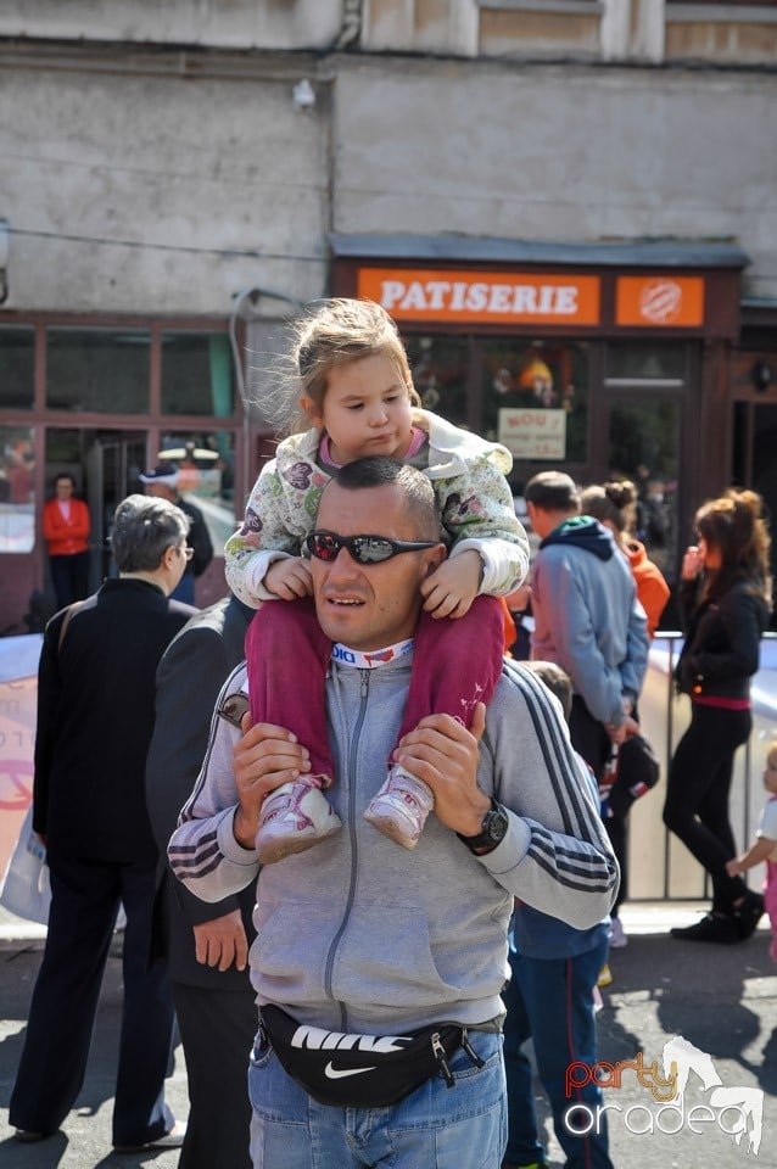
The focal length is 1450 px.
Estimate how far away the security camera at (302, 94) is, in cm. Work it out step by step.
Opposite edges: (304, 78), (304, 110)
True size ≈ 32.9 cm
Apparent size = 110 - 78 = 32 px
Distance = focal length × true size / apparent size = 1450 × 32.9 / 32 = 1490.8 cm
